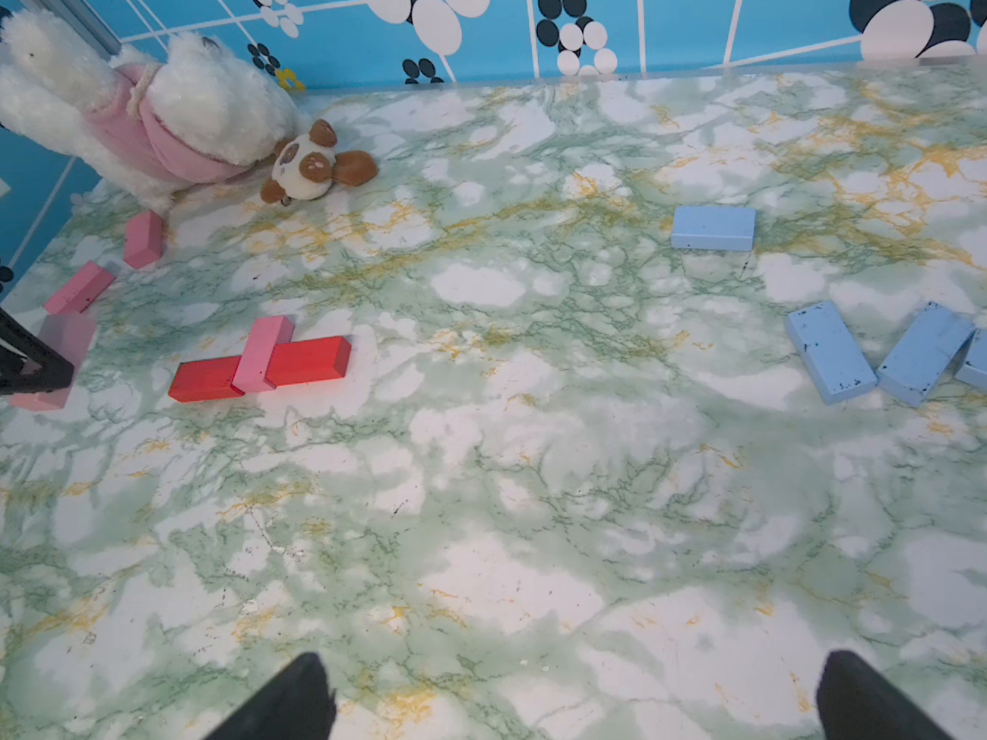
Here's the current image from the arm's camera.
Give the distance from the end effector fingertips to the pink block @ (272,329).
~0.421 m
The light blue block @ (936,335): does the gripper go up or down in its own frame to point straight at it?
down
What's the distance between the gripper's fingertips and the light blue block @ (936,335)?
~0.326 m
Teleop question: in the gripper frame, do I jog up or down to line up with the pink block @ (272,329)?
down
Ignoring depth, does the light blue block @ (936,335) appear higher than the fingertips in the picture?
yes
